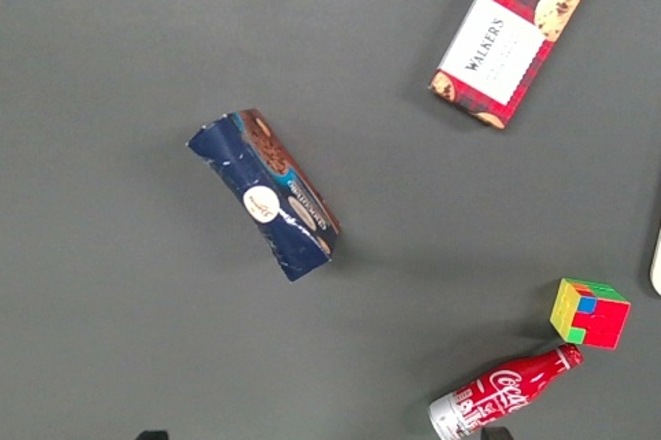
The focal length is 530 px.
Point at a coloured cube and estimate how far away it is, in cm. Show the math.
Pixel: (590, 313)
Edges: (554, 304), (624, 322)
Span in pixels = sqrt((624 - 554)^2 + (322 - 304)^2) = 72 px
Physical span: about 7.2 cm
Depth = focal length * physical span / span in pixels = 530 * 7.2 / 72 = 53.0 cm
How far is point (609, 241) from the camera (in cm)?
54.9
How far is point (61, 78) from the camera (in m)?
0.517
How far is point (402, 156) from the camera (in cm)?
53.0
